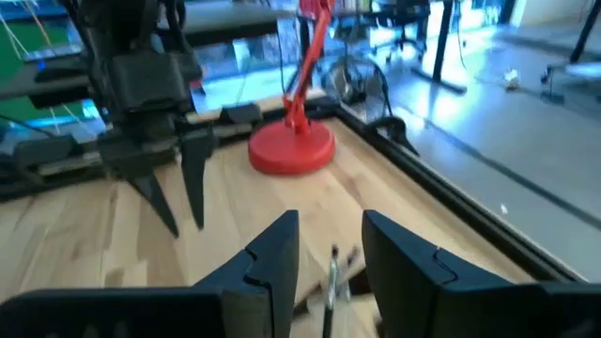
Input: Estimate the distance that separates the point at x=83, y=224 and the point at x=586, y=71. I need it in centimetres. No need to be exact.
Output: Roughly 355 centimetres in a straight line.
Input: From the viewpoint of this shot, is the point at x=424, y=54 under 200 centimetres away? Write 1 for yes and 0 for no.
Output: 0
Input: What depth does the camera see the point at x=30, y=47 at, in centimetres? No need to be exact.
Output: Its depth is about 212 centimetres.
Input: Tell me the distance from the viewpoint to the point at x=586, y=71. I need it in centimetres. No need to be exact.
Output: Its depth is about 256 centimetres.
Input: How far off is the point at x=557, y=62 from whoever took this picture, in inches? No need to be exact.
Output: 124 inches or so.
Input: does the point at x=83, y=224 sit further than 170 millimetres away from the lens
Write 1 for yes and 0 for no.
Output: 1
